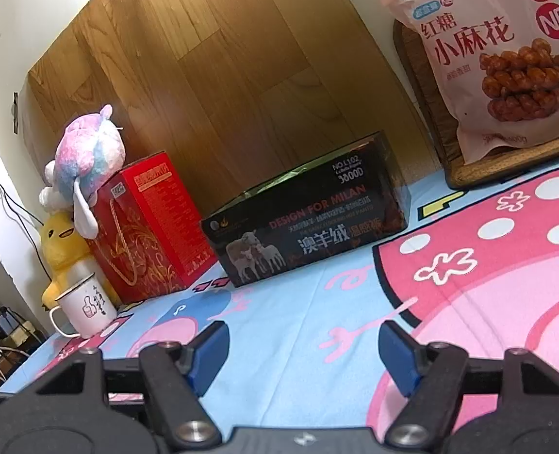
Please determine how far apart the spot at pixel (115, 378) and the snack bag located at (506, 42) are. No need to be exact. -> Somewhere around 41 centimetres.
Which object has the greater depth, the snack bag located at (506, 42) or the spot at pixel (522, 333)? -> The snack bag located at (506, 42) is deeper.
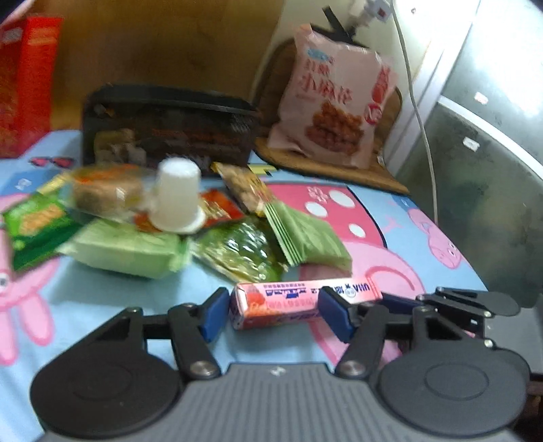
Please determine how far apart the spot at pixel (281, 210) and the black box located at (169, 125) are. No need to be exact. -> Somewhere around 15 centimetres.
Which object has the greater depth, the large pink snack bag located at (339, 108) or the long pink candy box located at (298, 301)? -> The large pink snack bag is deeper.
